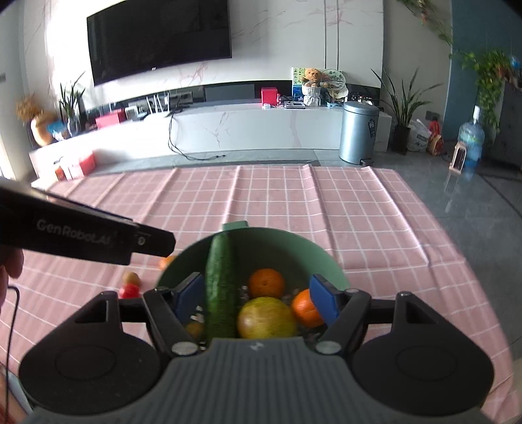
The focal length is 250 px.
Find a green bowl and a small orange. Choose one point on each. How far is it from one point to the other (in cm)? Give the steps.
Green bowl: at (298, 258), depth ≈ 28.6 cm
Small orange: at (265, 283), depth ≈ 28.0 cm
Offset in the image plane ≈ 4.8 cm
Depth offset = 28.6 - 28.0 = 0.6 cm
Total distance = sqrt(offset in the image plane^2 + depth offset^2) = sqrt(4.8^2 + 0.6^2) = 4.8 cm
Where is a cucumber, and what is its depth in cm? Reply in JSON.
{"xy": [220, 276], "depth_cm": 25.0}
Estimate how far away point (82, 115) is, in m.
1.734
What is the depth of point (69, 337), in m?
0.049
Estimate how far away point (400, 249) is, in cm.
35.6
